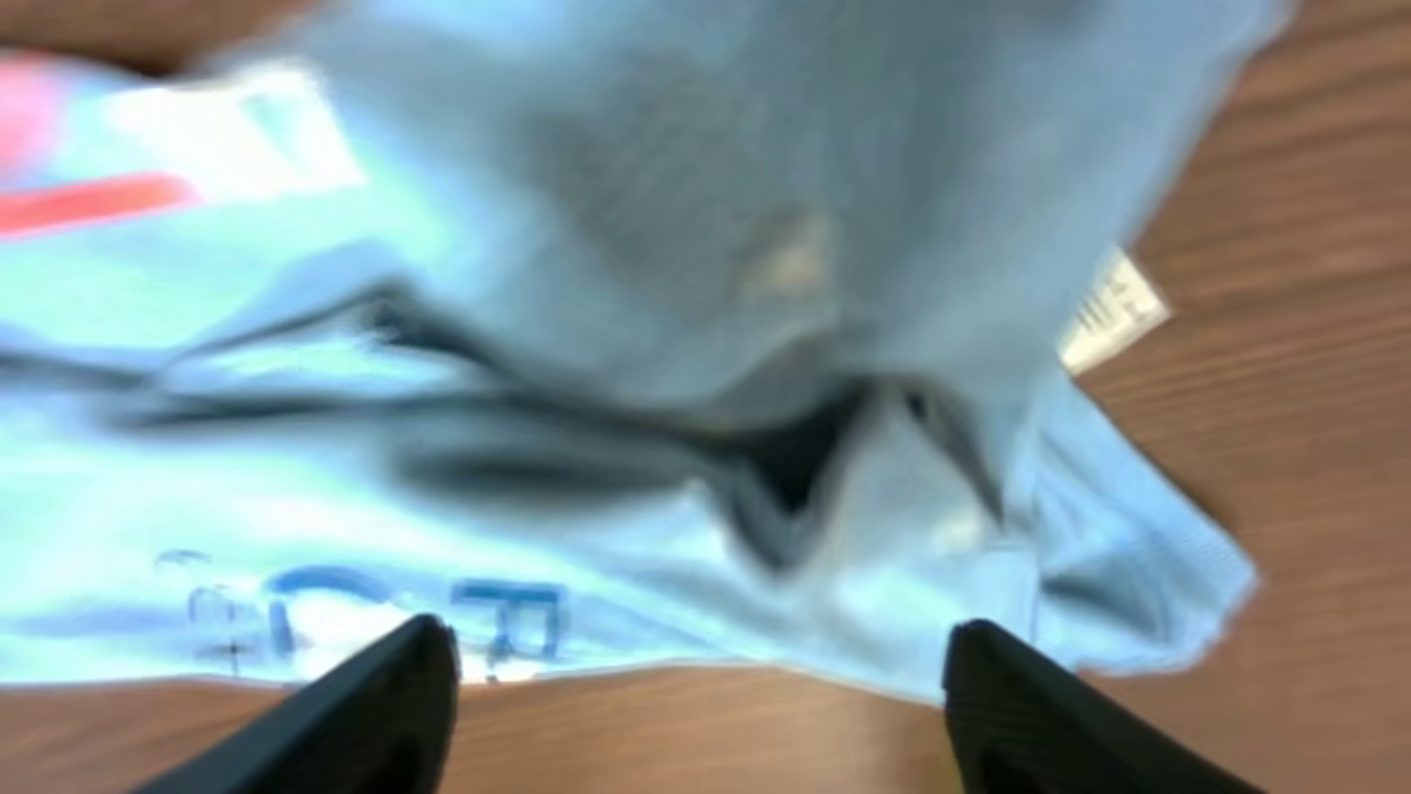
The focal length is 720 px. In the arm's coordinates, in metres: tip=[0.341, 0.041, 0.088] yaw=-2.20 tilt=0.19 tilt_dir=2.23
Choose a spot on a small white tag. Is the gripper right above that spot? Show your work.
Small white tag: at (1125, 309)
Going straight down, the gripper lands at: (716, 383)
Gap right in the image ≈ 0.088 m
Gap up in the image ≈ 0.010 m
Image right, in the arm's axes = (cos(yaw), sin(yaw)) = (cos(-2.20), sin(-2.20)) = (-0.589, -0.808)
Image up, in the arm's axes = (-sin(yaw), cos(yaw)) = (0.808, -0.589)
Move = gap right × image right + gap up × image up = 0.088 × (-0.589, -0.808) + 0.010 × (0.808, -0.589) = (-0.044, -0.077) m
Target = tip + move = (0.341, 0.041) + (-0.044, -0.077) = (0.297, -0.036) m
Distance to move = √((-0.044)² + (-0.077)²) = 0.089 m
Lined up (within 0.02 m)? 0.089 ≥ 0.02, so no
